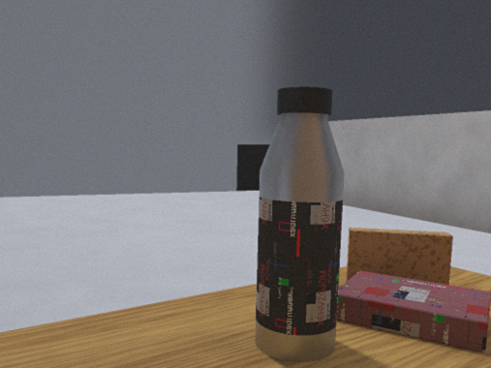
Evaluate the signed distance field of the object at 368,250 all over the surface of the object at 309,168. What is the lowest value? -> 9.7 cm
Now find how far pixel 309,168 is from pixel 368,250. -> 16.1 cm
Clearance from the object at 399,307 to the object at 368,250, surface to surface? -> 0.8 cm
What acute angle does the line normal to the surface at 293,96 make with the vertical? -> 90 deg
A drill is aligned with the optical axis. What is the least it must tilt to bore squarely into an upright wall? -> 5 deg
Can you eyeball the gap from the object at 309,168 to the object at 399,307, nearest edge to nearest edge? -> 2.5 cm
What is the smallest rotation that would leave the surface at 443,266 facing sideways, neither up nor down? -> 0 deg
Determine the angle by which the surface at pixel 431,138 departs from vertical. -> 0 deg
